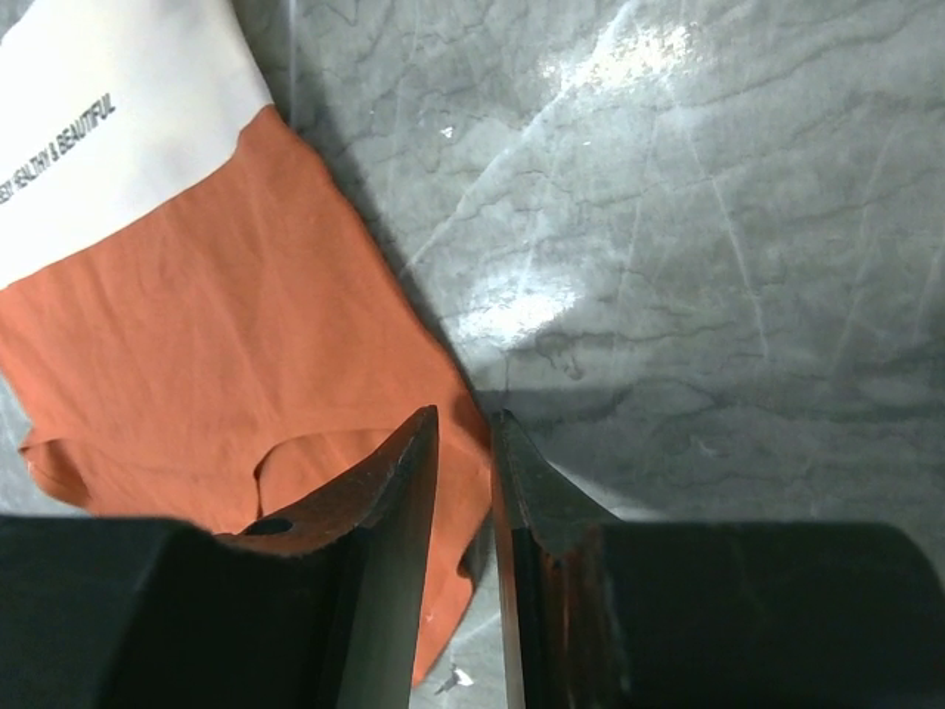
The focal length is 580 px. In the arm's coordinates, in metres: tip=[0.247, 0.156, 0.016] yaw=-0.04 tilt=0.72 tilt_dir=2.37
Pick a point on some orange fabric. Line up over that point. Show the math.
Orange fabric: at (214, 358)
Where the gripper would land: (472, 416)
Gap right in the image ≈ -0.113 m
Gap up in the image ≈ -0.011 m (as if seen from straight overhead; perspective puts the point's pixel above the landing spot)
Image right, in the arm's axes = (cos(yaw), sin(yaw)) = (cos(-0.04), sin(-0.04)) = (0.999, -0.040)
Image up, in the arm's axes = (-sin(yaw), cos(yaw)) = (0.040, 0.999)
Move = gap right × image right + gap up × image up = -0.113 × (0.999, -0.040) + (-0.011) × (0.040, 0.999) = (-0.113, -0.006) m
Target = tip + move = (0.247, 0.156) + (-0.113, -0.006) = (0.134, 0.150) m
Length of the move = √((-0.113)² + (-0.006)²) = 0.113 m
Already lined up (within 0.02 m)? 0.113 ≥ 0.02, so no
